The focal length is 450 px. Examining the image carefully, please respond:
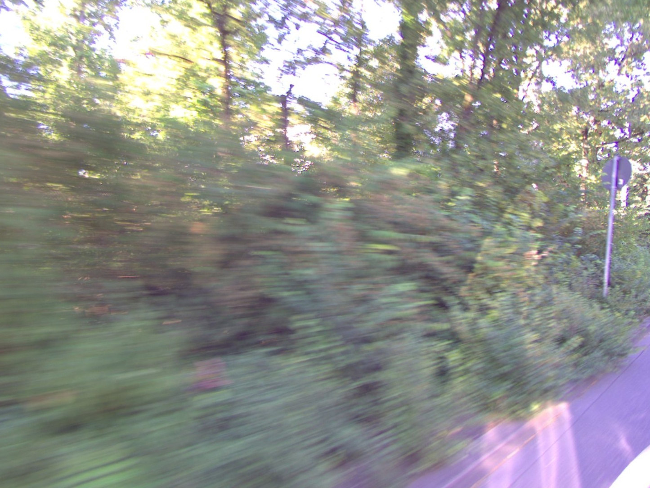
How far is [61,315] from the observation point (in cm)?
496

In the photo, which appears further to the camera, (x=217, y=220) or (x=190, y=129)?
(x=190, y=129)

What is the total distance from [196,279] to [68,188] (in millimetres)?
1240

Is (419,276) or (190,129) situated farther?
(419,276)

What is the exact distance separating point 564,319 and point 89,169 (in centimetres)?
595

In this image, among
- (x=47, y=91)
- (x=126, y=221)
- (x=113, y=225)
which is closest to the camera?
(x=47, y=91)

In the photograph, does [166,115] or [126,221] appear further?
[126,221]

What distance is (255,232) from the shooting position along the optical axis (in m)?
3.81

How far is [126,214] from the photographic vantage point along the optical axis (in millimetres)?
3145

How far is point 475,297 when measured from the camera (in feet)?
16.0

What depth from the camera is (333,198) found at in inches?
154

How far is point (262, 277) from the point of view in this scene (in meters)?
3.29

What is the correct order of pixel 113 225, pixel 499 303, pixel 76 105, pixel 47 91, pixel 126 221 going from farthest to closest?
pixel 499 303, pixel 126 221, pixel 113 225, pixel 76 105, pixel 47 91

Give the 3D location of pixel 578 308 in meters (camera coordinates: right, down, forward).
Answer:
(3.50, 0.86, 6.55)

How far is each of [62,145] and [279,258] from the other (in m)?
1.79

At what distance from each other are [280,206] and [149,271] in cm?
129

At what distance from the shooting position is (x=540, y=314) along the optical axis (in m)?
5.71

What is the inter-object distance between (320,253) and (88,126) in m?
2.04

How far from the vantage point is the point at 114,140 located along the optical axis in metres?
3.65

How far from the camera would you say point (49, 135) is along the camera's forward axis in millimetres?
3287

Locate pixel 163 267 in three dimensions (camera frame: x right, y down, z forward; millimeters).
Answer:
(-1361, 186, 3653)

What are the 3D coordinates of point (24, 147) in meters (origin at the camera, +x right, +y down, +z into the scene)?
(-2.21, -0.69, 3.11)

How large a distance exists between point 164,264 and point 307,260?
111 cm
